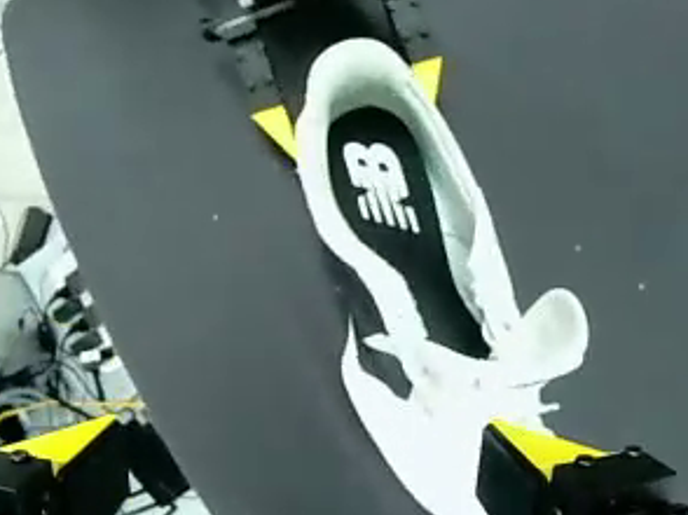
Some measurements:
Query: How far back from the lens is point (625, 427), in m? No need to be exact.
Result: about 0.31 m
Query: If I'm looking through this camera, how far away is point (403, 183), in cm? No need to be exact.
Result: about 28 cm
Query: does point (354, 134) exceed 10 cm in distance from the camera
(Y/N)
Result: Y
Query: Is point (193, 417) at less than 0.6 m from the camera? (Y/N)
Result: Y
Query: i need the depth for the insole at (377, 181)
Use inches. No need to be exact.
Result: about 11 in
